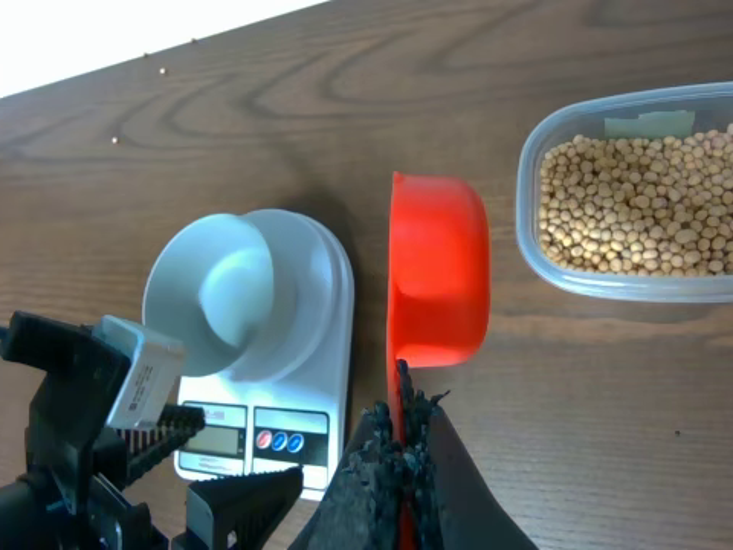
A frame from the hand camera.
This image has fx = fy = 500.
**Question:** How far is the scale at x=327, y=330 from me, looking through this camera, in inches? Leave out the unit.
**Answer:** 14.8

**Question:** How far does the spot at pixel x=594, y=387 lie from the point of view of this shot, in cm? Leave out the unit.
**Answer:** 31.1

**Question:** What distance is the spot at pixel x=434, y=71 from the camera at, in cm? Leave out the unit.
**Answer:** 42.8

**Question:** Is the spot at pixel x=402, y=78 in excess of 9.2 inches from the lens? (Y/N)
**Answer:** Y

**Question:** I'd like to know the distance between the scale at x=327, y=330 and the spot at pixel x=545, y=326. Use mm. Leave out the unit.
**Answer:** 158

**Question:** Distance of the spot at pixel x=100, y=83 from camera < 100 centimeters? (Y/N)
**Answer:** Y

